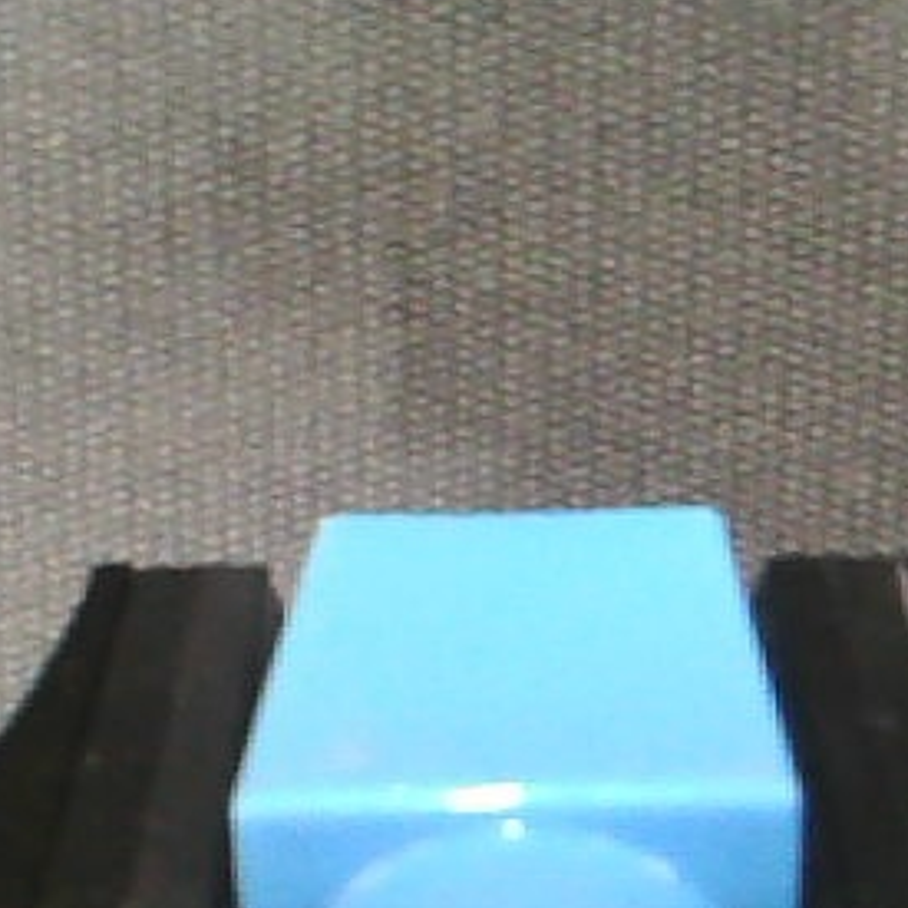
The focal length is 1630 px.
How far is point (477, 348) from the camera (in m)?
0.163
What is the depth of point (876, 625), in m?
0.097
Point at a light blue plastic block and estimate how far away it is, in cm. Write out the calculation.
Pixel: (520, 800)
Edges: (236, 799), (800, 799)
Size in the image = 800 - 236 = 564 px
Actual size ~ 2.8 cm
Depth = focal length * actual size / size in the image = 1630 * 2.8 / 564 = 8.1 cm
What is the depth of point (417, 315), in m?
0.163
